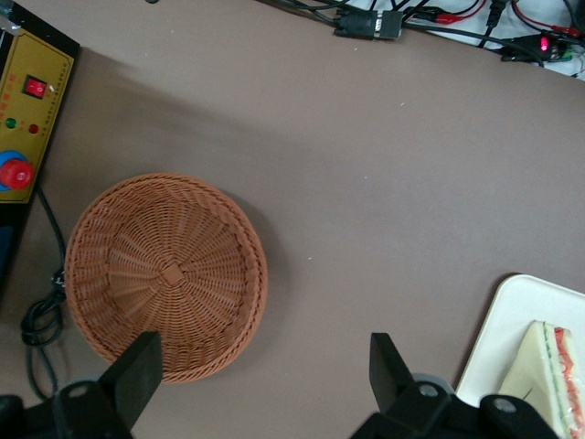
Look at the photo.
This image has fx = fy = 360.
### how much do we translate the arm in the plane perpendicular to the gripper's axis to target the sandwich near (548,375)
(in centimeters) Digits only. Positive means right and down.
(32.9, 17.9)

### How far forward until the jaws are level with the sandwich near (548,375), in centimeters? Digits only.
24.7

